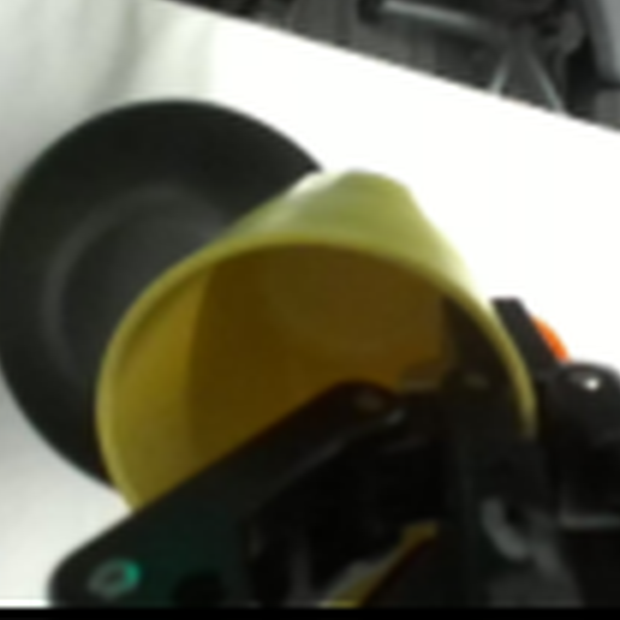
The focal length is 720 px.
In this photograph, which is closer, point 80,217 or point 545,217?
point 80,217

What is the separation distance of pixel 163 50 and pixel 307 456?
329mm

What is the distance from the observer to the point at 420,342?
0.193 metres

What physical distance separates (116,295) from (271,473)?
26.6cm

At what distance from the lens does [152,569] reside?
8.7 centimetres

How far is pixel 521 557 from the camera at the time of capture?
0.253 ft

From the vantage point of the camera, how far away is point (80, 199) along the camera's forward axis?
33.3 cm

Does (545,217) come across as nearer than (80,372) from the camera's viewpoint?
No

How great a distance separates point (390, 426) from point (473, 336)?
0.107ft

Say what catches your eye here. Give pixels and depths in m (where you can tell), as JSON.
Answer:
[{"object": "yellow cup", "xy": [277, 342]}, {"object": "black bowl", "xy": [86, 235], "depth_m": 0.346}]

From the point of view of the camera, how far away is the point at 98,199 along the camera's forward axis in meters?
0.341

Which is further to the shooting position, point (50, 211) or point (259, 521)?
point (50, 211)

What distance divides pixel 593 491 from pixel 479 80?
1.476 meters

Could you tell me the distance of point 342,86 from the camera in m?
0.437

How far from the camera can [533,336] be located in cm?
14.2

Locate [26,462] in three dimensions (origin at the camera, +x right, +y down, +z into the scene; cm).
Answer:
(-12.3, 6.5, 33.6)

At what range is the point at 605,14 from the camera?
3.409 ft

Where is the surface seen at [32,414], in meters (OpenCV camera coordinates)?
(-0.108, 0.040, 0.298)
